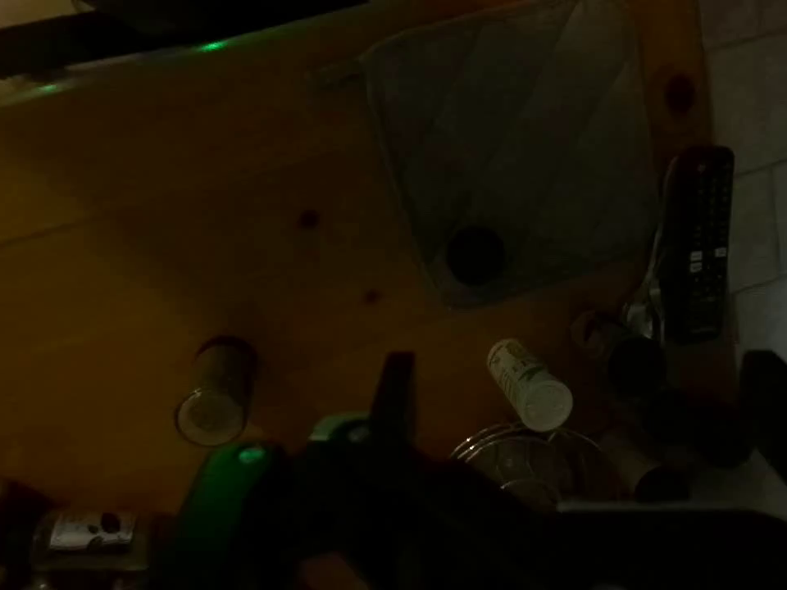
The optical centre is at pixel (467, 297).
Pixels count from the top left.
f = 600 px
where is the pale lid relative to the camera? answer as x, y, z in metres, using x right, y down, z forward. [0.060, 0.081, 0.449]
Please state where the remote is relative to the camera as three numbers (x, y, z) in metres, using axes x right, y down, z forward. [0.203, -0.045, 0.527]
